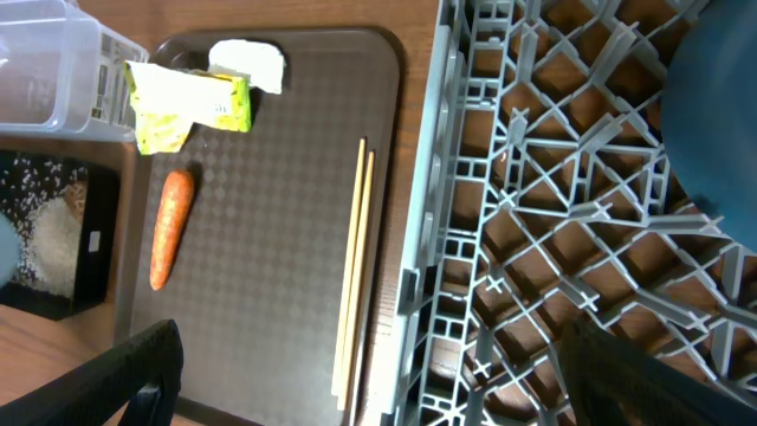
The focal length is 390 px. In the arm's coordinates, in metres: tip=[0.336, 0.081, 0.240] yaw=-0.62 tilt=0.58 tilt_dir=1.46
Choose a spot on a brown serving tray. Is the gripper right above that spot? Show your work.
Brown serving tray: pixel (251, 295)
Going straight down, the gripper lands at: (463, 272)
Gap right in the picture ≈ -0.213 m
Gap up in the picture ≈ -0.030 m
Picture right, in the arm's axes = (cos(yaw), sin(yaw)) = (cos(-0.62), sin(-0.62)) = (0.814, -0.581)
Picture up, in the arm's axes = (-sin(yaw), cos(yaw)) = (0.581, 0.814)
Move = gap right × picture right + gap up × picture up = -0.213 × (0.814, -0.581) + (-0.030) × (0.581, 0.814) = (-0.191, 0.099) m
Goal = tip + move = (0.336, 0.081) + (-0.191, 0.099) = (0.145, 0.180) m
Distance to move = √((-0.191)² + 0.099²) = 0.215 m
Lined up (within 0.02 m)? 0.215 ≥ 0.02, so no
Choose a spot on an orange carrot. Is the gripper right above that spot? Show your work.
Orange carrot: pixel (178, 195)
Going straight down, the gripper lands at: (463, 272)
Gap right in the picture ≈ -0.286 m
Gap up in the picture ≈ 0.071 m
Picture right, in the arm's axes = (cos(yaw), sin(yaw)) = (cos(-0.62), sin(-0.62)) = (0.814, -0.581)
Picture up, in the arm's axes = (-sin(yaw), cos(yaw)) = (0.581, 0.814)
Move = gap right × picture right + gap up × picture up = -0.286 × (0.814, -0.581) + 0.071 × (0.581, 0.814) = (-0.192, 0.224) m
Goal = tip + move = (0.336, 0.081) + (-0.192, 0.224) = (0.144, 0.305) m
Distance to move = √((-0.192)² + 0.224²) = 0.295 m
Lined up (within 0.02 m)? 0.295 ≥ 0.02, so no
